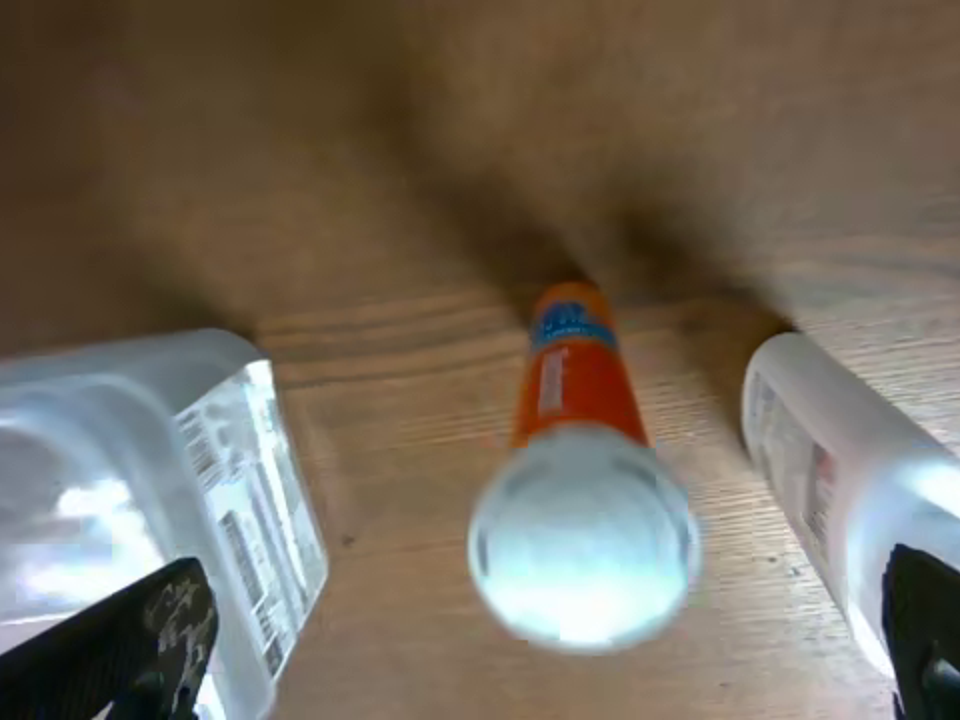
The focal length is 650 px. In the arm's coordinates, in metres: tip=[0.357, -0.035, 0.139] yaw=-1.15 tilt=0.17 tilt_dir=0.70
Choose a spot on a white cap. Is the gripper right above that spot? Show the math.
White cap: at (583, 541)
Spot straight below the gripper: (524, 561)
Error right in the image ≈ 0.009 m
Error up in the image ≈ 0.004 m
Image right, in the arm's axes = (cos(yaw), sin(yaw)) = (cos(-1.15), sin(-1.15)) = (0.408, -0.913)
Image up, in the arm's axes = (-sin(yaw), cos(yaw)) = (0.913, 0.408)
Move = error right * image right + error up * image up = 0.009 * (0.408, -0.913) + 0.004 * (0.913, 0.408) = (0.007, -0.007) m
Goal = tip + move = (0.357, -0.035) + (0.007, -0.007) = (0.364, -0.042) m
Distance to move = sqrt(0.007^2 + (-0.007)^2) = 0.010 m
Lined up (within 0.02 m)? 0.010 < 0.02, so yes
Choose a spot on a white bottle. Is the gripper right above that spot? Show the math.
White bottle: at (873, 489)
Spot straight below the gripper: (524, 561)
Error right in the image ≈ 0.073 m
Error up in the image ≈ -0.004 m
Image right, in the arm's axes = (cos(yaw), sin(yaw)) = (cos(-1.15), sin(-1.15)) = (0.408, -0.913)
Image up, in the arm's axes = (-sin(yaw), cos(yaw)) = (0.913, 0.408)
Move = error right * image right + error up * image up = 0.073 * (0.408, -0.913) + (-0.004) * (0.913, 0.408) = (0.026, -0.068) m
Goal = tip + move = (0.357, -0.035) + (0.026, -0.068) = (0.383, -0.103) m
Distance to move = sqrt(0.026^2 + (-0.068)^2) = 0.073 m
Lined up (within 0.02 m)? 0.073 >= 0.02, so no
